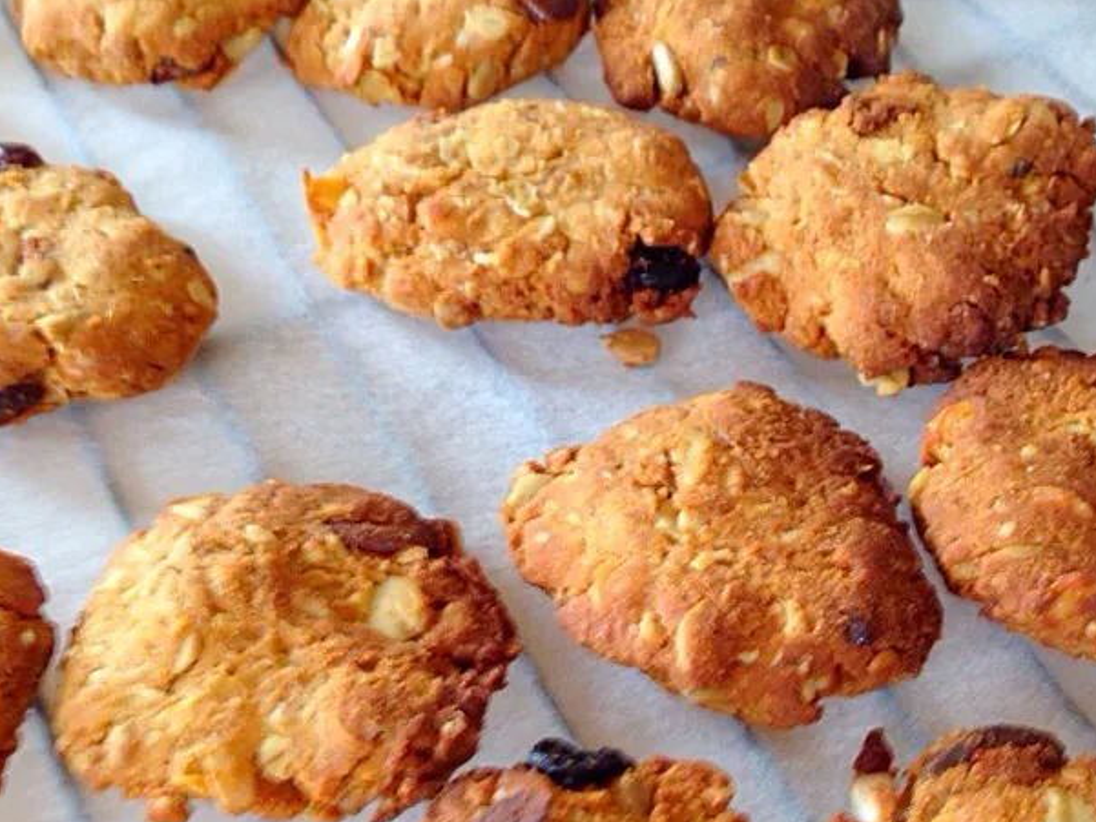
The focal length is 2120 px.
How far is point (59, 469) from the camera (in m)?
0.317
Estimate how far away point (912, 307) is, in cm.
31.4
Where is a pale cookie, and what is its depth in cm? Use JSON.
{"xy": [730, 554], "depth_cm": 29.0}
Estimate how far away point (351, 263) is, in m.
0.326
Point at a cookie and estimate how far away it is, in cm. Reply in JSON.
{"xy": [283, 657], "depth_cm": 28.6}
